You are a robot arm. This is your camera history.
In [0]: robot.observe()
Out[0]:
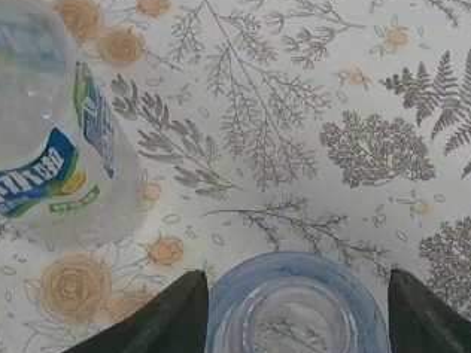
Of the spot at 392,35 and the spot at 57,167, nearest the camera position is the spot at 57,167.
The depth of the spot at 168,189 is 36.4 cm.
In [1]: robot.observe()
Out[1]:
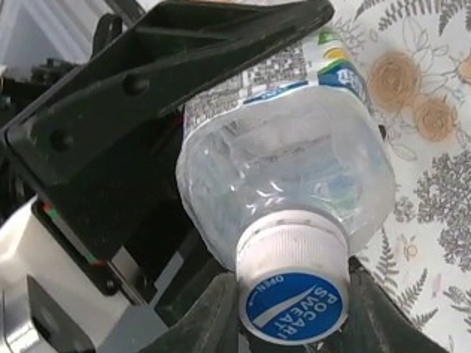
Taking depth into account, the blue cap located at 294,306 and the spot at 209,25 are 14.6 cm apart.
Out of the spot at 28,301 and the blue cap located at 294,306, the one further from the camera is the spot at 28,301.
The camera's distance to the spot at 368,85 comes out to 40.9 cm.
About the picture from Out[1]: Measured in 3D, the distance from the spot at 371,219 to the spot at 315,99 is 4.0 cm.
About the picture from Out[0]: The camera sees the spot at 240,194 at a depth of 36.0 cm.
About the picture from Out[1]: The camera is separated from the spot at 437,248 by 37.9 cm.
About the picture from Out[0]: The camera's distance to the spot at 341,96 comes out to 38.1 cm.
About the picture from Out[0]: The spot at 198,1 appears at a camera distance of 41.4 cm.
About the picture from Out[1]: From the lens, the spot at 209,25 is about 25.2 cm away.
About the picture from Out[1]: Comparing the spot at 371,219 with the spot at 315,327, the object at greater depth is the spot at 371,219.
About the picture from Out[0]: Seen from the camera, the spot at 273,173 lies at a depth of 36.4 cm.
